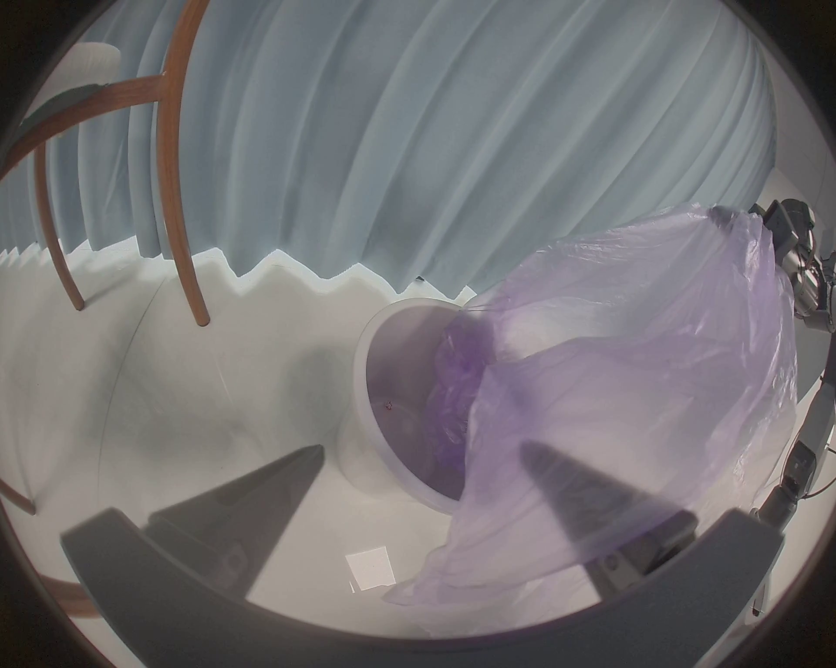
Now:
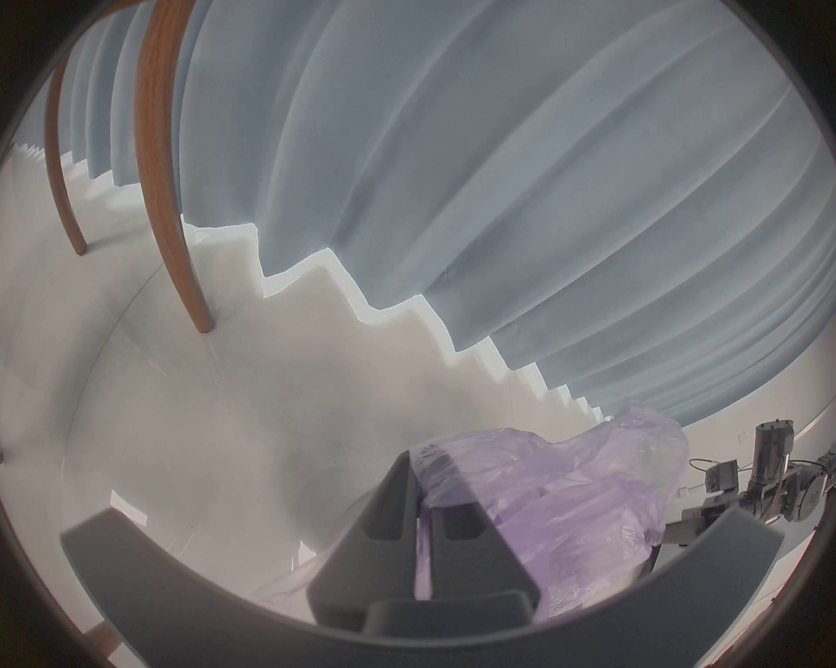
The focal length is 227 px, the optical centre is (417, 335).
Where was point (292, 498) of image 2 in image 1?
[298, 419]
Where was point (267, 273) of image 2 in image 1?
[238, 274]
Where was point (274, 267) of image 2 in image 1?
[243, 268]
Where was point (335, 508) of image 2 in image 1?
[334, 420]
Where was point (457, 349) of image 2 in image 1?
[398, 292]
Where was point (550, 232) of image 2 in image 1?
[423, 180]
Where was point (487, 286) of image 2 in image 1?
[400, 235]
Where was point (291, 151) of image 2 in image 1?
[241, 181]
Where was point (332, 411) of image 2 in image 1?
[312, 352]
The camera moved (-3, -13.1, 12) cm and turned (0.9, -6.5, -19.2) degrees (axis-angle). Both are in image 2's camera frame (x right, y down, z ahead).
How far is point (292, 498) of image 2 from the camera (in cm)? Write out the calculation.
Match in image 1: (298, 419)
Lens distortion: too large to triangulate
Estimated depth ≈ 22.6 cm
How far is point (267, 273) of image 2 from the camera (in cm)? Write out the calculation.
Match in image 1: (238, 274)
Lens distortion: too large to triangulate
Estimated depth ≈ 30.3 cm
